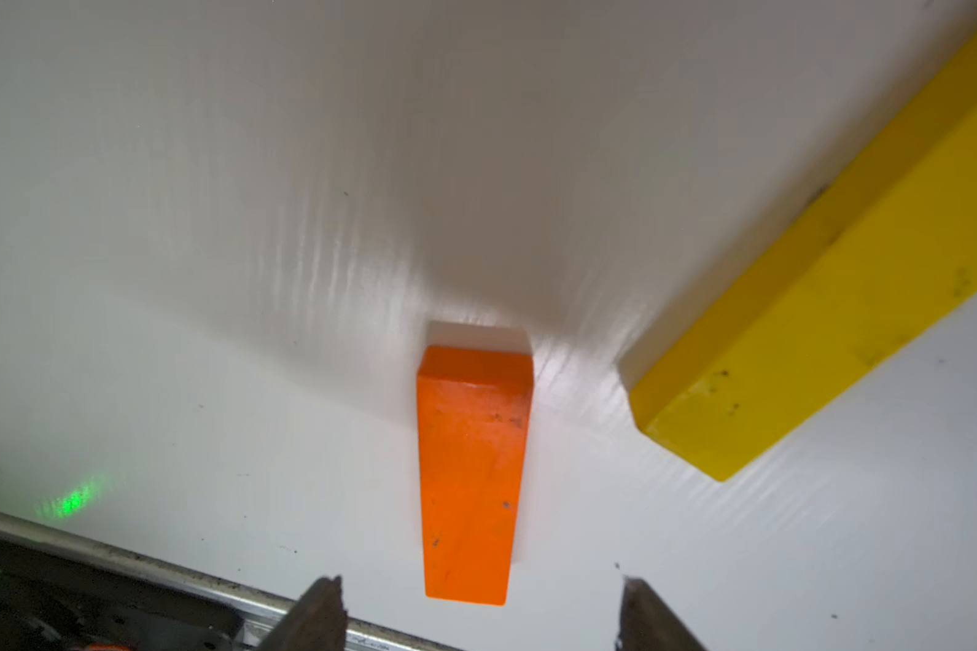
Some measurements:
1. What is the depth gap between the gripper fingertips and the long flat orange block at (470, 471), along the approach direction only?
It's 25 mm.
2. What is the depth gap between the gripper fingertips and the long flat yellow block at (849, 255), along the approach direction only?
It's 14 mm.
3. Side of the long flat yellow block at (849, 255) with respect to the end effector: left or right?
Looks like right.
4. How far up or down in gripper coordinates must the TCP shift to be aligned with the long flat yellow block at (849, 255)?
Move the gripper 71 mm up.
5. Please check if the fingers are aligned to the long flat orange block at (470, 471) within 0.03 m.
Yes
